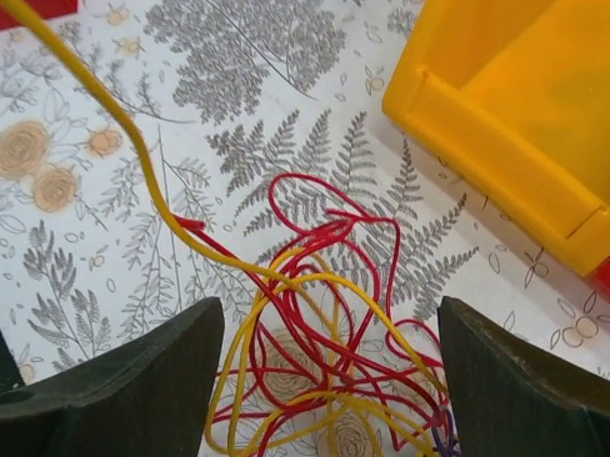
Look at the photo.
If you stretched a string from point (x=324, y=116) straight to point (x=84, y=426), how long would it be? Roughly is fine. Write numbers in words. Twenty-three centimetres
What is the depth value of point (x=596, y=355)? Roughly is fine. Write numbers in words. Twenty centimetres
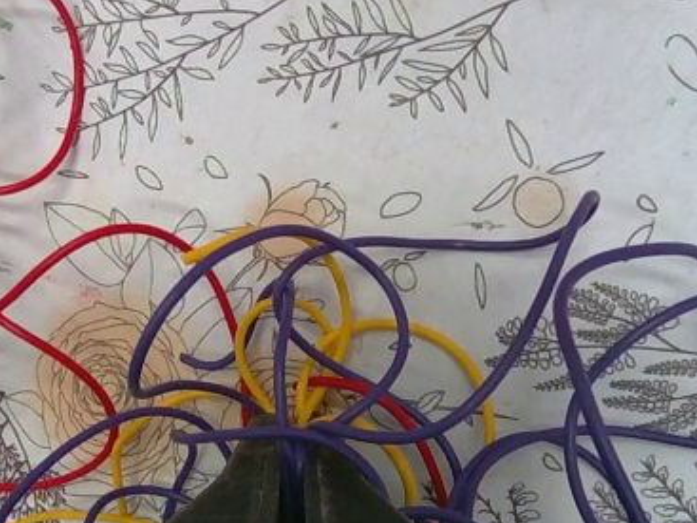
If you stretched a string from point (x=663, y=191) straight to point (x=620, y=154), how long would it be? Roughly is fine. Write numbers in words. One centimetre
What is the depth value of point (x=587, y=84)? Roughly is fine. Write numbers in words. Fourteen centimetres
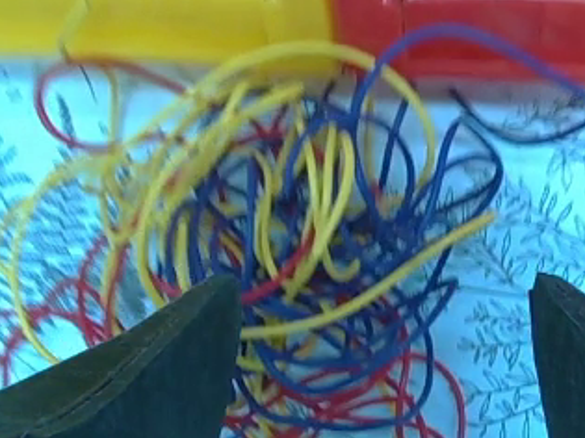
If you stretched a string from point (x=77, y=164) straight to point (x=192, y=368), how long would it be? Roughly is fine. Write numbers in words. Thirteen centimetres
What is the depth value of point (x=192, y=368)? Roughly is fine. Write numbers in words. Twelve centimetres
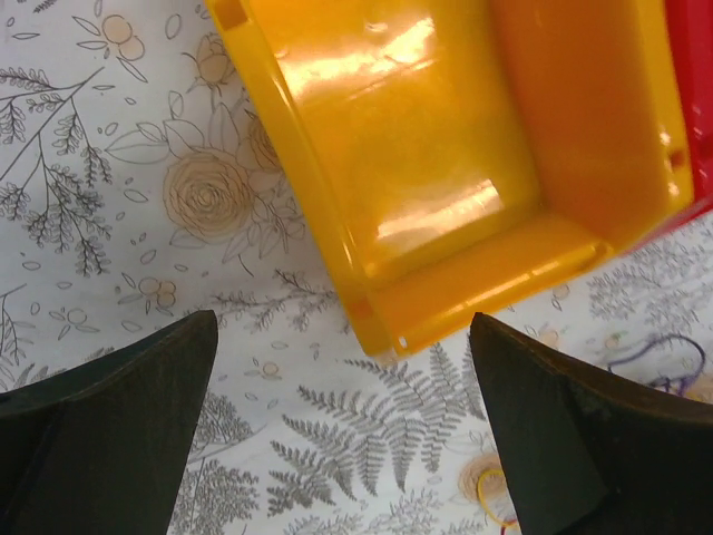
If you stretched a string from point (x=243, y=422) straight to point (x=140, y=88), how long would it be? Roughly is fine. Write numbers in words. Seventeen centimetres
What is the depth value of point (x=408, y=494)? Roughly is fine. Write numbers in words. Twenty-seven centimetres
